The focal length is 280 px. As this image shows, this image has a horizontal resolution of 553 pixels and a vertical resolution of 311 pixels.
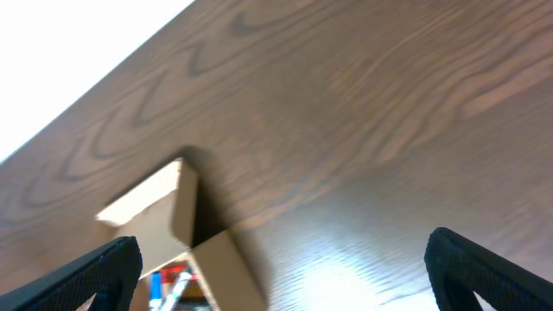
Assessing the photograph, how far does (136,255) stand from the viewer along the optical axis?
0.309 ft

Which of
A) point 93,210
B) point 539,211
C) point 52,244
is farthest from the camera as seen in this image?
point 52,244

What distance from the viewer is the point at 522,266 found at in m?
0.321

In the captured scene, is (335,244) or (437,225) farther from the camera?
(335,244)

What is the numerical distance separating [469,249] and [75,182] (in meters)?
0.611

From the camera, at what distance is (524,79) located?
31.4 centimetres

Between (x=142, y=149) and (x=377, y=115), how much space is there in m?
0.373

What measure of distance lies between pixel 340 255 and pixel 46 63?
0.493 m

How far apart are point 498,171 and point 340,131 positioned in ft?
0.613

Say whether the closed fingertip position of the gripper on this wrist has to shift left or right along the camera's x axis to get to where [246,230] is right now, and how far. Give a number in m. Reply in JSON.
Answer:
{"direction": "left", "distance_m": 0.041}

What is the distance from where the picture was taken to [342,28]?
369mm

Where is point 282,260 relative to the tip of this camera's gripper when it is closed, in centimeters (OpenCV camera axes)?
(1.2, 11.9, 31.1)

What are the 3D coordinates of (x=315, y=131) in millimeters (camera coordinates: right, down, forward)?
(57, -31, 385)

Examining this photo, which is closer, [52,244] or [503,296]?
[503,296]

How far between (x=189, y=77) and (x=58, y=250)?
430mm

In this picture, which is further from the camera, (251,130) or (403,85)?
(251,130)

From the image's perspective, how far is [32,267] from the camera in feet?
1.836

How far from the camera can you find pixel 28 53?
366 mm

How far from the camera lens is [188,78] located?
439 mm

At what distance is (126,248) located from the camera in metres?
0.088

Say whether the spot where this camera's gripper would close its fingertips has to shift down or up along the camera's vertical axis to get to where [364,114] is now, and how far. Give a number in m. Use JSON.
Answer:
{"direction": "up", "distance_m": 0.087}

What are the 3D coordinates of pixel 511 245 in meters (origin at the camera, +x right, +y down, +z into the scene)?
(0.276, 0.106, 0.323)

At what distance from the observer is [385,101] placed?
0.358 metres

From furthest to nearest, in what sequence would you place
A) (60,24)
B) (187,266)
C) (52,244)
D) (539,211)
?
1. (52,244)
2. (187,266)
3. (60,24)
4. (539,211)

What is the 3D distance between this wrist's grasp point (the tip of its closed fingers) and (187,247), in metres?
0.270

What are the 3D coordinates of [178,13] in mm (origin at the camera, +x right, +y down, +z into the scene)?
(-150, -221, 437)

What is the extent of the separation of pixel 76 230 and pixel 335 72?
53.8 cm
